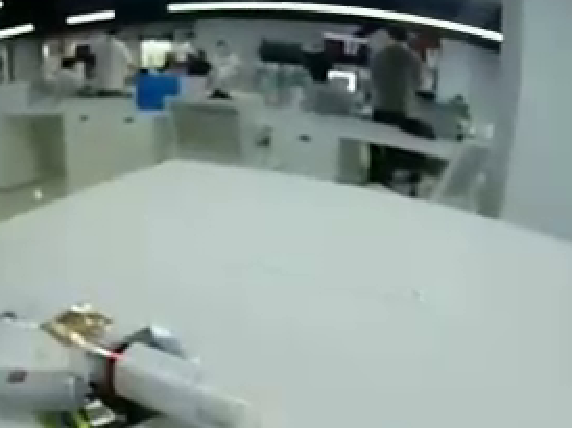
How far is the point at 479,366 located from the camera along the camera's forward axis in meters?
0.450

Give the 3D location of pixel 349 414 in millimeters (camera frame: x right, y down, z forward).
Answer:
(62, 170, 357)

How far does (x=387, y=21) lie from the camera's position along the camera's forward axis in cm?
509.3

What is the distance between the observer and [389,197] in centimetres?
112.0

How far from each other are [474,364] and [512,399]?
6.7cm

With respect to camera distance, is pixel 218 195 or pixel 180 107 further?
pixel 180 107

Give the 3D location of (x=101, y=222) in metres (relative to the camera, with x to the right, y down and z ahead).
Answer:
(-0.328, 0.010, 0.743)

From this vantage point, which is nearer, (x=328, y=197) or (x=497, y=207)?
(x=328, y=197)

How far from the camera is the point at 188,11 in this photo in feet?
17.290

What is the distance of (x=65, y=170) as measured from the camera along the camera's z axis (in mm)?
3014

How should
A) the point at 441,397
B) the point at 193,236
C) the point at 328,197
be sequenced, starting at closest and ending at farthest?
the point at 441,397 < the point at 193,236 < the point at 328,197

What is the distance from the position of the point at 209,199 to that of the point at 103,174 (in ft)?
7.472

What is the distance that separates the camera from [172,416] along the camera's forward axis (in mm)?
316

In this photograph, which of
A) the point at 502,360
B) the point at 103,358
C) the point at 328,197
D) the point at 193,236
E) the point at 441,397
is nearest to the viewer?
the point at 103,358

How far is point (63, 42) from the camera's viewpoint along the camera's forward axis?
4.770 meters

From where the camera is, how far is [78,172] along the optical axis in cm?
295.5

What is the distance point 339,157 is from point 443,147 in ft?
2.494

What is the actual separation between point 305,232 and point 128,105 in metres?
2.627

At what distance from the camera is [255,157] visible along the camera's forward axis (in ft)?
7.450

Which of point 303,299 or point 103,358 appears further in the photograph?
point 303,299

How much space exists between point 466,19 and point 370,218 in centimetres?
508.3

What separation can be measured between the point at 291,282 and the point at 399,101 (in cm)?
401.9

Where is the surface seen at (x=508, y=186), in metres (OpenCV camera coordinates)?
(1.436, -0.222, 2.586)
